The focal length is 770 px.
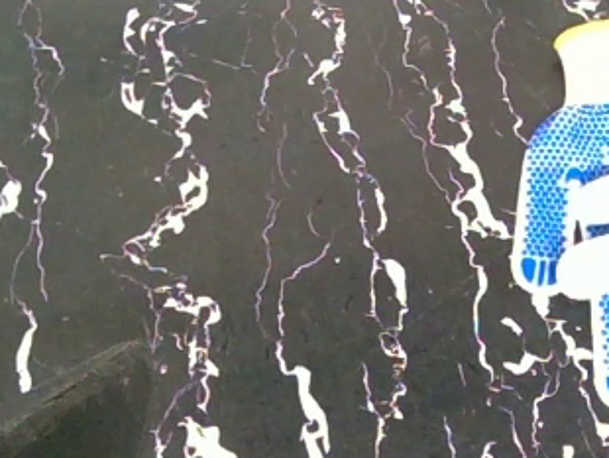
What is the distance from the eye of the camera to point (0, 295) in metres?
0.43

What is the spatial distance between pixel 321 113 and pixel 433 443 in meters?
0.20

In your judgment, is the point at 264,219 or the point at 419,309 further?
the point at 264,219

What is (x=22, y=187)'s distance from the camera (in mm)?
460

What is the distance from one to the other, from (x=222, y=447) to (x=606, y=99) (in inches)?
10.91

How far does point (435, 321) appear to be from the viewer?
1.278ft

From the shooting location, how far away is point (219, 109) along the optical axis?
46.2 centimetres

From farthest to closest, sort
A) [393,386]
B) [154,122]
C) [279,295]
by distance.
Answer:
1. [154,122]
2. [279,295]
3. [393,386]

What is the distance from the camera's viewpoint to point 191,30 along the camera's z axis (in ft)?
1.60

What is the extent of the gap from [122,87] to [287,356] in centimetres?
19.8

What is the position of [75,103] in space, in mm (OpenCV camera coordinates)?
(-135, -74, 479)

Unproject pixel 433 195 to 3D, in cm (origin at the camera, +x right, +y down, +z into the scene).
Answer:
(7.1, -1.8, 41.8)

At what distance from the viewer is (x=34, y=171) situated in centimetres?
46.3

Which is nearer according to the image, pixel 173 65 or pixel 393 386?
pixel 393 386

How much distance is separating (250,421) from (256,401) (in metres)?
0.01

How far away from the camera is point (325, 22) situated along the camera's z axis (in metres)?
0.48

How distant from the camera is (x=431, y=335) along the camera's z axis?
38.7cm

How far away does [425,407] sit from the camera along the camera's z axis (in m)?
0.37

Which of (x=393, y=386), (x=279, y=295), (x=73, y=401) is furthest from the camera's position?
(x=279, y=295)

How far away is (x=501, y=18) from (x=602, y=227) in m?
0.15

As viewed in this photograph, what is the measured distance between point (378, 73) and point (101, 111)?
165mm

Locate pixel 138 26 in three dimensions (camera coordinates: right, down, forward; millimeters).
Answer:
(-101, -125, 496)

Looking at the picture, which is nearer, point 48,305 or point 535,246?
point 535,246
